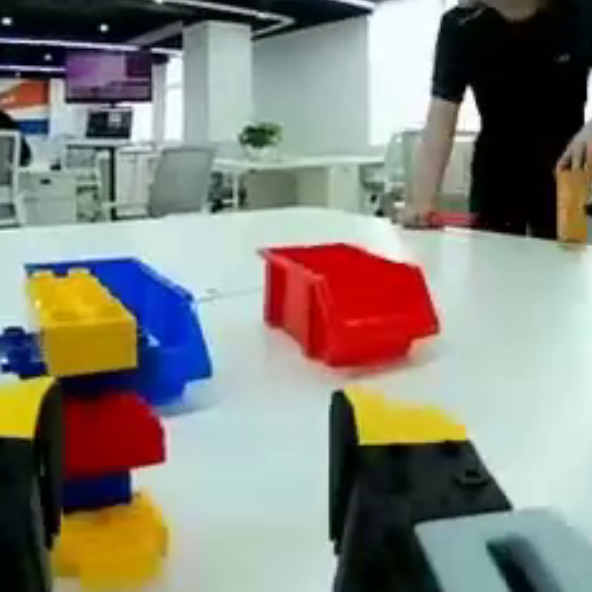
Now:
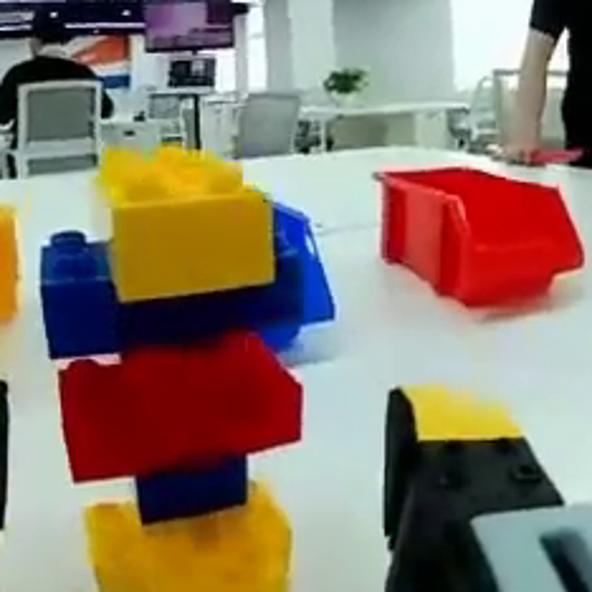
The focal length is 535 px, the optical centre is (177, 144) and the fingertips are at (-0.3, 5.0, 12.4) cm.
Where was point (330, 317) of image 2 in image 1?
[207, 376]
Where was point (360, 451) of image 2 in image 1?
[230, 479]
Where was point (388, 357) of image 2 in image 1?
[262, 407]
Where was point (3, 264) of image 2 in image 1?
out of view
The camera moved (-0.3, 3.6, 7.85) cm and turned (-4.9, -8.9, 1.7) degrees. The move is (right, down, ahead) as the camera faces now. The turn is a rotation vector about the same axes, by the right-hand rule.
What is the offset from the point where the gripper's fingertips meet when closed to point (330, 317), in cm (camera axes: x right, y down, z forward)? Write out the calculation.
Same point in image 1: (207, 376)
Lens distortion: too large to triangulate
Estimated depth ≈ 29.5 cm
Right of the camera ≈ 9.0 cm
Down from the camera ≈ 10.2 cm
From the fingertips = (right, down, depth) − fingertips = (9.0, 10.2, 29.5) − (-0.3, 5.0, 12.4) = (9.3, 5.2, 17.1) cm
If I closed now, would that point be between the fingertips? no
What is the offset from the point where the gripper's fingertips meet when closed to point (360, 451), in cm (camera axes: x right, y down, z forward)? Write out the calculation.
Same point in image 1: (230, 479)
Lens distortion: too large to triangulate
Estimated depth ≈ 19.9 cm
Right of the camera ≈ 8.1 cm
Down from the camera ≈ 13.6 cm
From the fingertips = (right, down, depth) − fingertips = (8.1, 13.6, 19.9) − (-0.3, 5.0, 12.4) = (8.4, 8.6, 7.5) cm
If I closed now, would that point be between the fingertips? no
